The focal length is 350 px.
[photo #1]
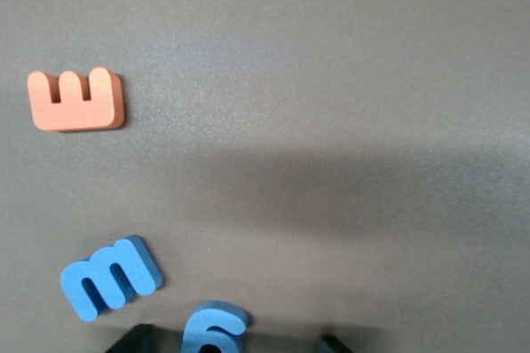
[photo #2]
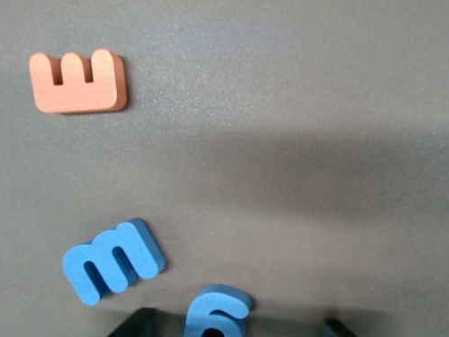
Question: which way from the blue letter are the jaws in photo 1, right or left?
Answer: Right

